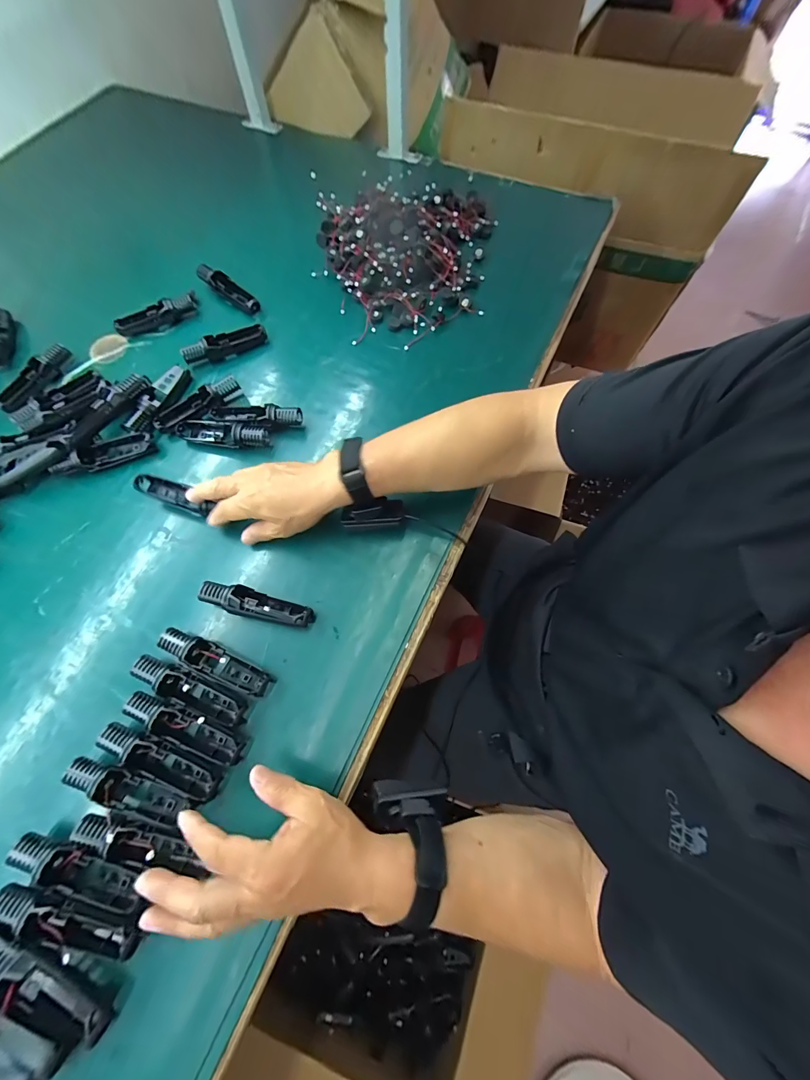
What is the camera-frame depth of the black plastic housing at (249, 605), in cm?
39.8
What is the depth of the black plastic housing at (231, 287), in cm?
57.9
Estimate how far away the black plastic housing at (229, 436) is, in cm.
48.4
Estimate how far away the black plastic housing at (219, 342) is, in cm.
53.6
